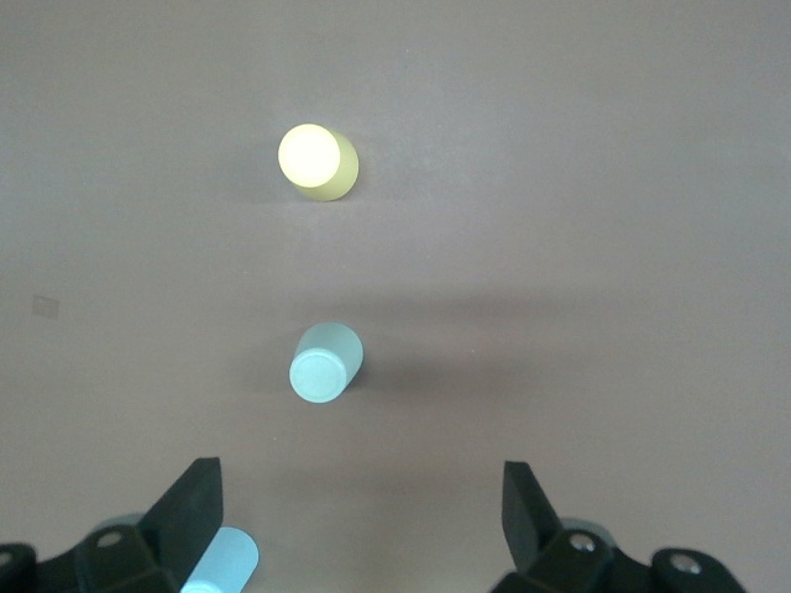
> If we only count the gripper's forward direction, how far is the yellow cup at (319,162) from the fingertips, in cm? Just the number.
29.1
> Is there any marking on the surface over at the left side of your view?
Yes, there's a small, faint, darker four-sided patch near the left edge.
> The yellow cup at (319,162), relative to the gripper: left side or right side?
left
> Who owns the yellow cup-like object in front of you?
I can't tell who owns it from this photo.
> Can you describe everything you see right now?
I'm looking at a plain greyish surface with a pale yellow cup-like object near the top and a light blue one below it. Another light blue object is partly hidden by the black gripper finger at the bottom left, and a second black finger is at the bottom right. Soft shadows fall across the surface.
